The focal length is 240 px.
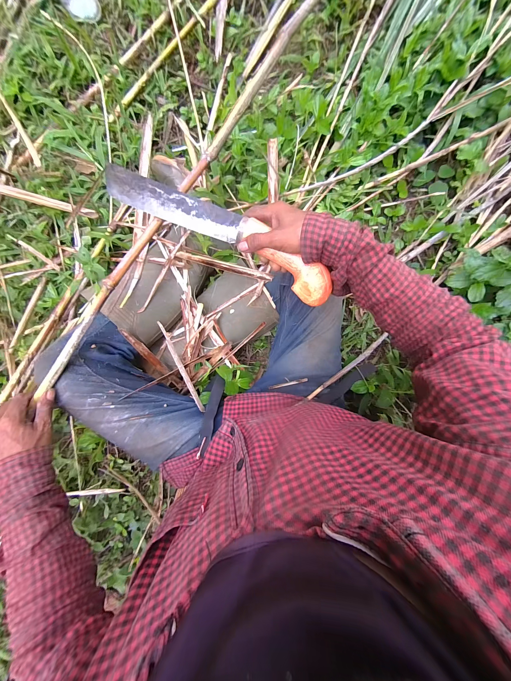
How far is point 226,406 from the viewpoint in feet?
1.391

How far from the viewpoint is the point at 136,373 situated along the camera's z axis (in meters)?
0.473

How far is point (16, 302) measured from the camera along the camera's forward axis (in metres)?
0.535

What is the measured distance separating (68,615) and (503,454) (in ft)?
1.534

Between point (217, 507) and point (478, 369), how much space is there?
0.266 meters

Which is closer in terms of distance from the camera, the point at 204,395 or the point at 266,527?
the point at 266,527

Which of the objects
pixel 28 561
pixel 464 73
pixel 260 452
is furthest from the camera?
pixel 464 73

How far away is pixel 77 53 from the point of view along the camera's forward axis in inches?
20.88

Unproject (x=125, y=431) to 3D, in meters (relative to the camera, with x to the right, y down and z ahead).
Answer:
(-0.228, 0.160, 0.428)

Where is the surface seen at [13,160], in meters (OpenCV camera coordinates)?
(-0.547, -0.408, 0.553)

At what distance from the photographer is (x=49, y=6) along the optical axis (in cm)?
56.9

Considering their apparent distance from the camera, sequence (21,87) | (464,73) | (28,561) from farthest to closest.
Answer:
(21,87), (464,73), (28,561)

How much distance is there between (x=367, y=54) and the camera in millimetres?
541

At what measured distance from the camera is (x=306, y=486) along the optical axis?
0.607ft

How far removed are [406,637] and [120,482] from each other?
67.3cm

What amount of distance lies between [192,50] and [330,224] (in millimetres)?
666

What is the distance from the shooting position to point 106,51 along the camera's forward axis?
56.5 cm

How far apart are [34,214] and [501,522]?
83.2 centimetres

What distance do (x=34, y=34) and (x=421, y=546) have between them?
1021mm

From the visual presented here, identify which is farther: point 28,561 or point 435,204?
point 435,204

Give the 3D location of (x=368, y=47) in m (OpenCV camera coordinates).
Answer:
(0.249, -0.643, 0.536)

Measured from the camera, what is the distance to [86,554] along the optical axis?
1.103 ft

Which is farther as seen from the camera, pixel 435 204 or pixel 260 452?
pixel 435 204
